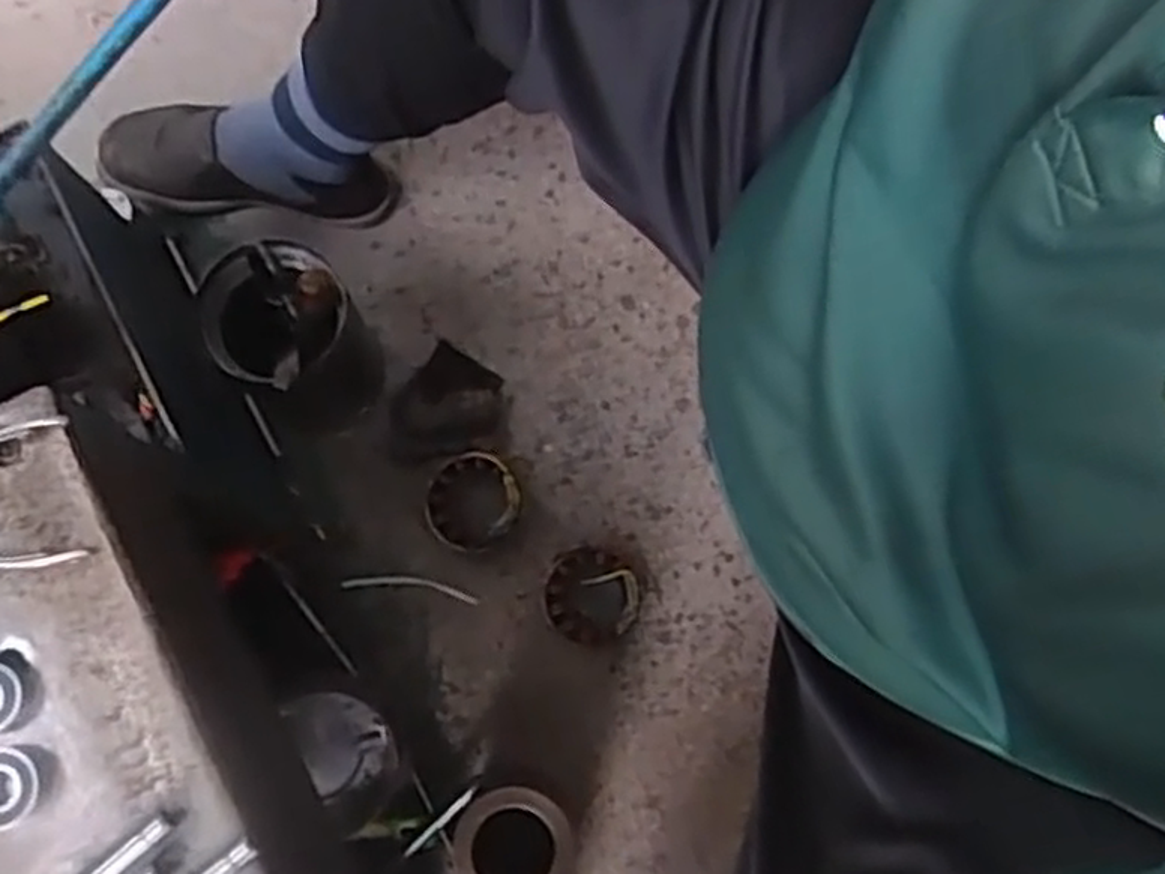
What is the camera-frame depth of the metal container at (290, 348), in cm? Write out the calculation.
Edges: (230, 252), (350, 426)
True size across the line of sight ≈ 17.9 cm
Size in the image = sqrt((350 - 230)^2 + (426 - 252)^2) = 211 px
Focal length ≈ 1000 px
Depth = focal length * true size / size in the image = 1000 * 17.9 / 211 = 84.8 cm
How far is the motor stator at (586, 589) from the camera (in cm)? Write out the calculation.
Edges: (592, 546), (592, 645)
True size across the line of sight ≈ 8.6 cm
Size in the image = 645 - 546 = 99 px
Depth = focal length * true size / size in the image = 1000 * 8.6 / 99 = 86.9 cm
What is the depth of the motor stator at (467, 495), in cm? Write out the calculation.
Edges: (472, 449), (472, 552)
True size across the line of sight ≈ 9.1 cm
Size in the image = 552 - 449 = 103 px
Depth = focal length * true size / size in the image = 1000 * 9.1 / 103 = 88.3 cm
